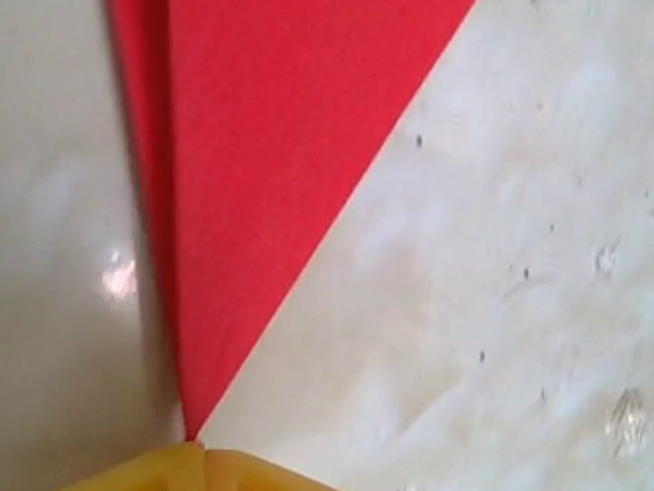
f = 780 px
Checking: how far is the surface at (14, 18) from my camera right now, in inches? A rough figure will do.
Around 3 inches.
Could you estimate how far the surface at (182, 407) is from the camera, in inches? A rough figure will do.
Around 4 inches.
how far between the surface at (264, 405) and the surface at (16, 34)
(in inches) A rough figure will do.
Around 2 inches.
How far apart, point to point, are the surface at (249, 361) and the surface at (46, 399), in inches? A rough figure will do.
Around 1 inch.
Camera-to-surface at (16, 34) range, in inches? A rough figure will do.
Around 3 inches.
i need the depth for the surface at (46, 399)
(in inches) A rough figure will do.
Around 3 inches.
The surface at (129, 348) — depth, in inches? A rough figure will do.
Around 3 inches.
